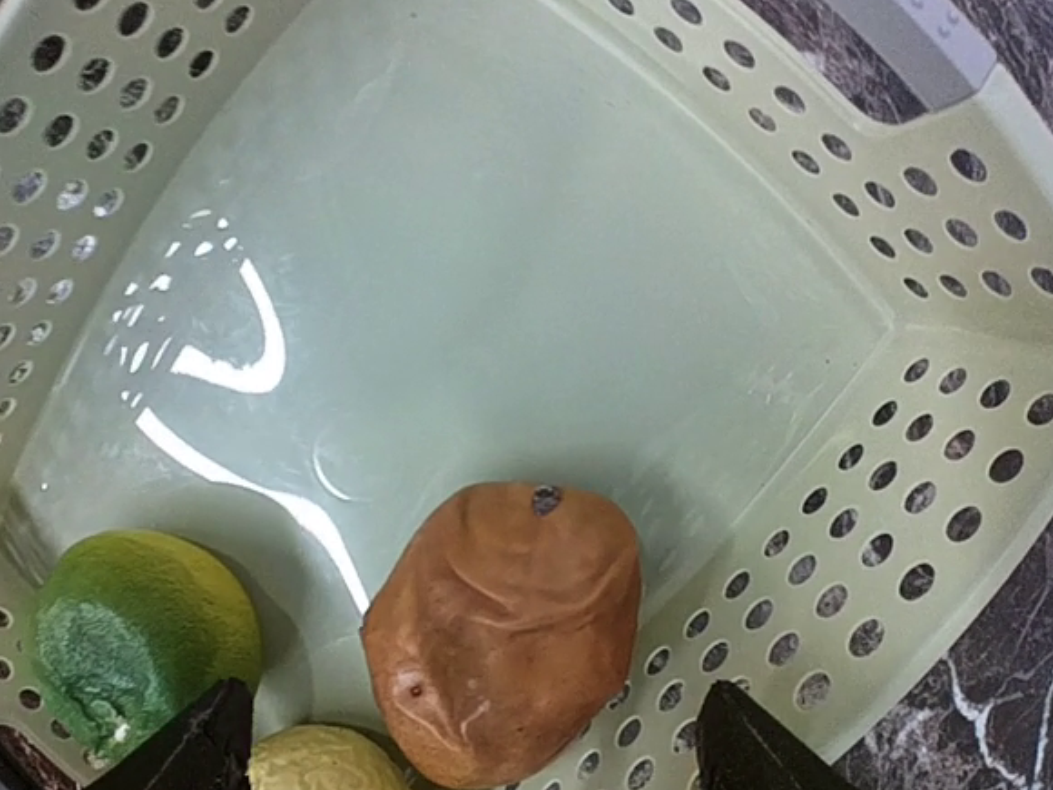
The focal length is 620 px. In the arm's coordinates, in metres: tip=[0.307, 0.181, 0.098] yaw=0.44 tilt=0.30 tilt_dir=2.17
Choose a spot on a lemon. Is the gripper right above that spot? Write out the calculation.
Lemon: pixel (140, 622)
Going straight down, the gripper lands at: (483, 634)
Gap right in the image ≈ -0.085 m
Gap up in the image ≈ -0.006 m
Image right, in the arm's axes = (cos(yaw), sin(yaw)) = (cos(0.44), sin(0.44)) = (0.905, 0.426)
Image up, in the arm's axes = (-sin(yaw), cos(yaw)) = (-0.426, 0.905)
Move = gap right × image right + gap up × image up = -0.085 × (0.905, 0.426) + (-0.006) × (-0.426, 0.905) = (-0.074, -0.042) m
Goal = tip + move = (0.307, 0.181) + (-0.074, -0.042) = (0.233, 0.139) m
Length of the move = √((-0.074)² + (-0.042)²) = 0.085 m
Lined up (within 0.02 m)? 0.085 ≥ 0.02, so no
